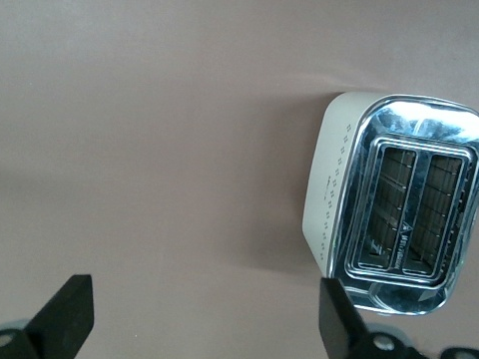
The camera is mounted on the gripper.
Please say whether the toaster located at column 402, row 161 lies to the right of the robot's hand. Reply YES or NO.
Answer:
YES
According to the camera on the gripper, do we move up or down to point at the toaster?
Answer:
up
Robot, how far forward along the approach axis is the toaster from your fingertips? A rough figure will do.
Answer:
26 cm
